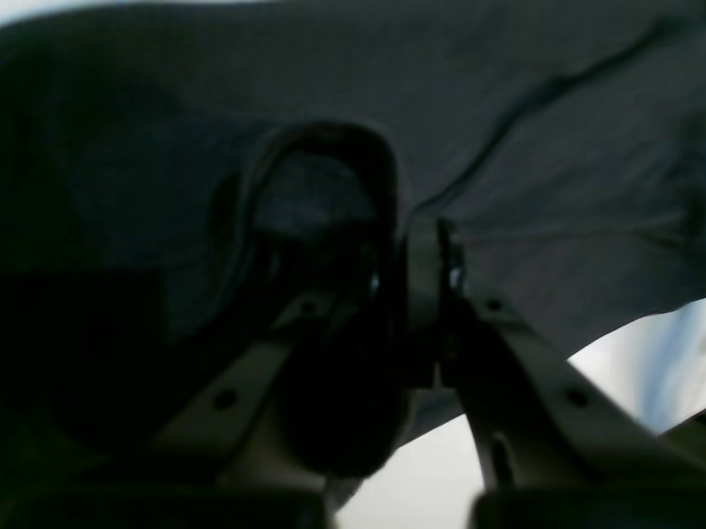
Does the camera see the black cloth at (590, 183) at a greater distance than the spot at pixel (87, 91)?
yes

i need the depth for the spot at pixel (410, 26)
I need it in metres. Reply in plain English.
The camera is separated from the spot at pixel (410, 26) by 0.174m.

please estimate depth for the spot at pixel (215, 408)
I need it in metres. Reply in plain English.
The spot at pixel (215, 408) sits 0.066m from the camera.

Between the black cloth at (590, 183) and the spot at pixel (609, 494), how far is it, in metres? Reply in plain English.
The direct distance between the spot at pixel (609, 494) and the black cloth at (590, 183) works out to 0.234m.

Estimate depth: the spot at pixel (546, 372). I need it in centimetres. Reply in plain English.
The range from the camera to the spot at pixel (546, 372) is 6.4cm.

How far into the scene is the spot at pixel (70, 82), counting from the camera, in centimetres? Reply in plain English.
The distance from the camera to the spot at pixel (70, 82) is 14.3cm.

